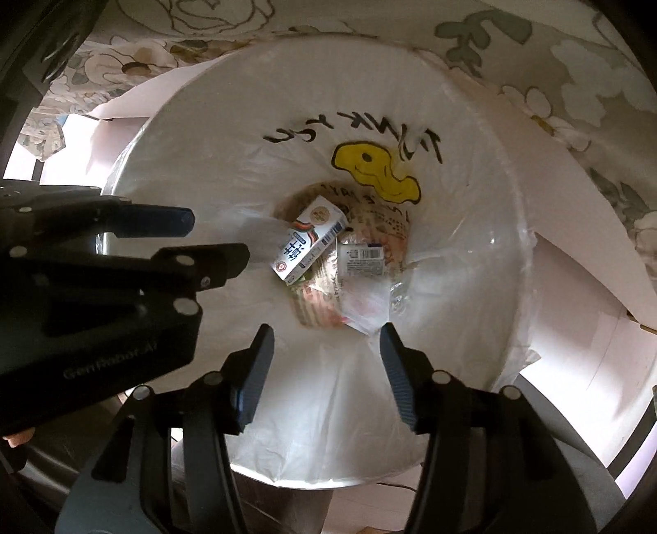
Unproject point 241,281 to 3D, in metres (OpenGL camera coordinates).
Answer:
(-0.102, -0.014, -0.294)

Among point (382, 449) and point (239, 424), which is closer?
point (239, 424)

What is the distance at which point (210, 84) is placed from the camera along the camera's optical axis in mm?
110

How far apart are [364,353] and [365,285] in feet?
0.304

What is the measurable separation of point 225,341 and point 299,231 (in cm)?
17.6

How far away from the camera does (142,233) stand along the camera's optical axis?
11.0 cm

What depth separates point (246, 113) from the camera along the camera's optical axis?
0.151 meters

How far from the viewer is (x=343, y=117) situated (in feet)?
0.536

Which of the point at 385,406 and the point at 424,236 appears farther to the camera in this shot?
the point at 424,236

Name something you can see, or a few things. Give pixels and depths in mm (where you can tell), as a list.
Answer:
- white smiley-face bag [329,431]: 147 mm
- floral tablecloth [575,62]
- milk carton [312,242]: 330 mm
- barcoded packet [361,257]: 316 mm

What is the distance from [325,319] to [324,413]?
194 millimetres

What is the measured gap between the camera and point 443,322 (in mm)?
145

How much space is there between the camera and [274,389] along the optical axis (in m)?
0.205

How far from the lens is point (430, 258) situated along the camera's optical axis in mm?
190

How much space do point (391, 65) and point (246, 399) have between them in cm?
15.3

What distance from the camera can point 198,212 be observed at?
20.7cm

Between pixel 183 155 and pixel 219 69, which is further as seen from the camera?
pixel 183 155

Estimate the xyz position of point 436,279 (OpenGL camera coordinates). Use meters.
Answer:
(0.082, -0.007, -0.176)
